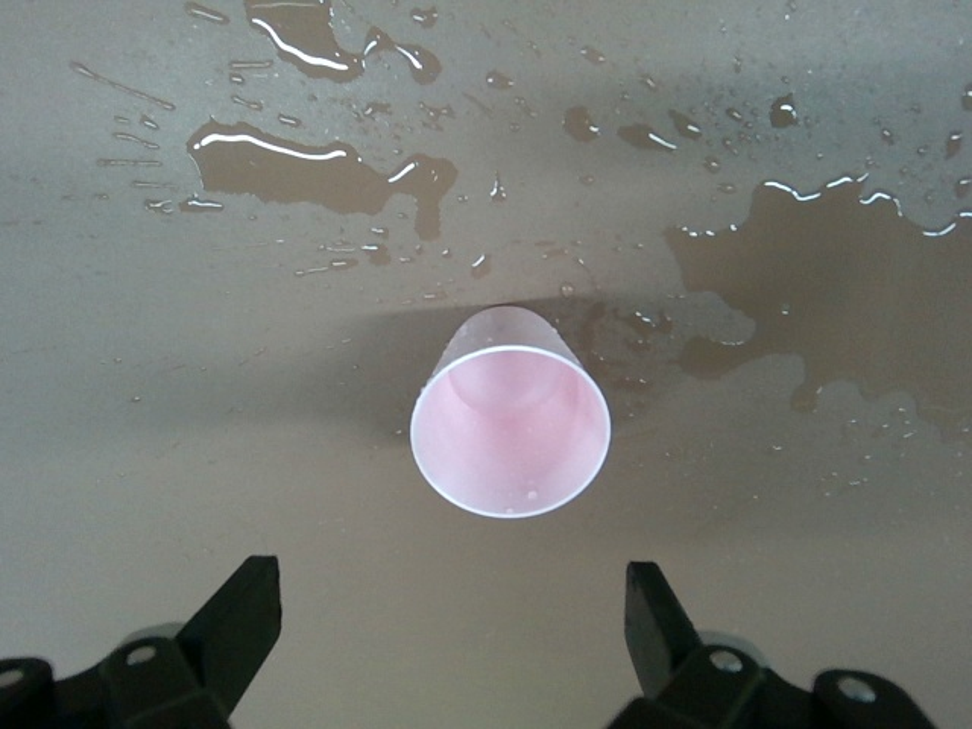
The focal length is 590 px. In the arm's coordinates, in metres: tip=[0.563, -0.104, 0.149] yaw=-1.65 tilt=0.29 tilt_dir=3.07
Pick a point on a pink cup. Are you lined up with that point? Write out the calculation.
Pink cup: at (511, 418)
Spot straight below the gripper: (469, 379)
Gap right in the picture ≈ 0.021 m
Gap up in the picture ≈ -0.018 m
Picture right, in the arm's axes = (cos(yaw), sin(yaw)) = (cos(-1.65), sin(-1.65)) = (-0.079, -0.997)
Picture up, in the arm's axes = (-sin(yaw), cos(yaw)) = (0.997, -0.079)
Move = gap right × picture right + gap up × picture up = 0.021 × (-0.079, -0.997) + (-0.018) × (0.997, -0.079) = (-0.020, -0.020) m
New position = tip + move = (0.563, -0.104) + (-0.020, -0.020) = (0.543, -0.124) m
Distance to move = √((-0.020)² + (-0.020)²) = 0.028 m
Lined up (within 0.02 m)? 0.028 ≥ 0.02, so no
